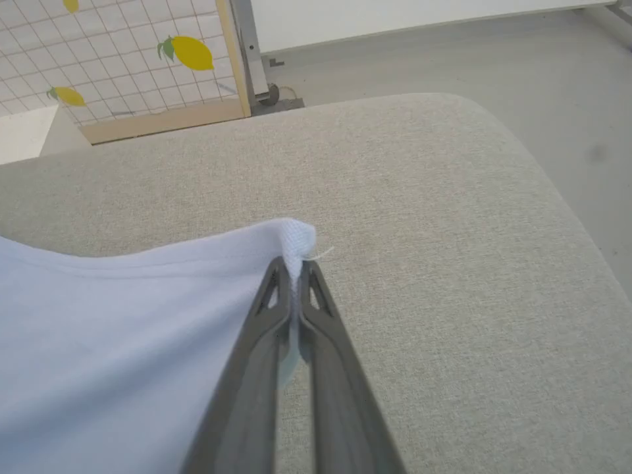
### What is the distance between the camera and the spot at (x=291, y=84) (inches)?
39.3in

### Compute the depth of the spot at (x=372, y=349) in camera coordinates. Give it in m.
0.238m

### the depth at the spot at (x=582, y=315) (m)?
0.265m

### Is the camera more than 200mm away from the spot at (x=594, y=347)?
Yes

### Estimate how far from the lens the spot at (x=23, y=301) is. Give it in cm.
24.0cm

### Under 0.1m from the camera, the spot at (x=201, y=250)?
No

